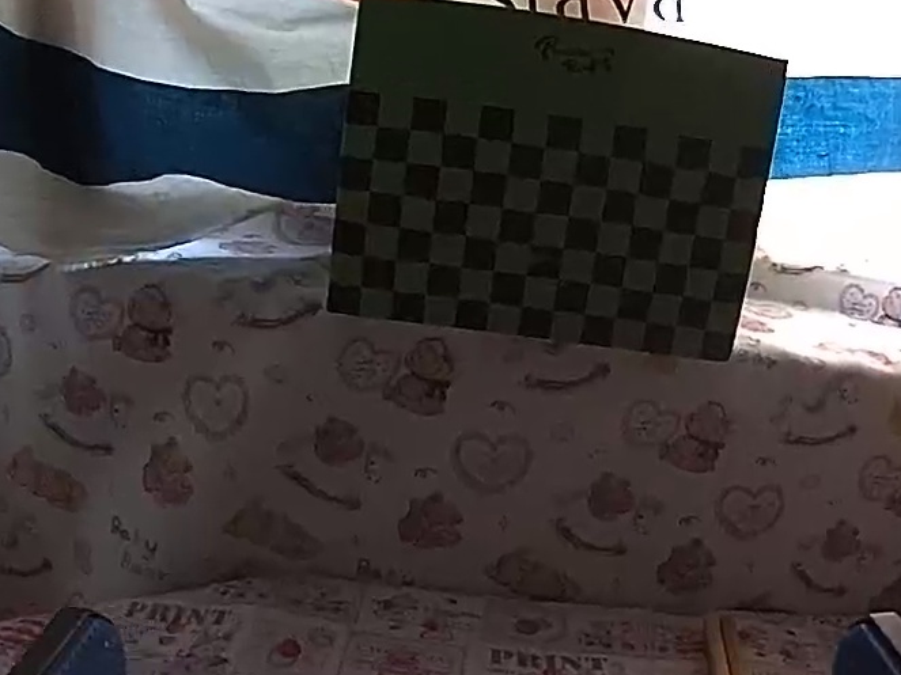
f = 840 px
The green checkered box at column 548, row 201 stays where it is. Does the bear-printed cloth at column 208, row 446 need to be moved left or right to reach it?
A) right B) left
=> A) right
The green checkered box at column 548, row 201 remains still. In the picture, must the bear-printed cloth at column 208, row 446 travel down or up to get to it?
A) down B) up
=> B) up
The green checkered box at column 548, row 201 narrower than 27 cm?
A) Yes B) No
=> A) Yes
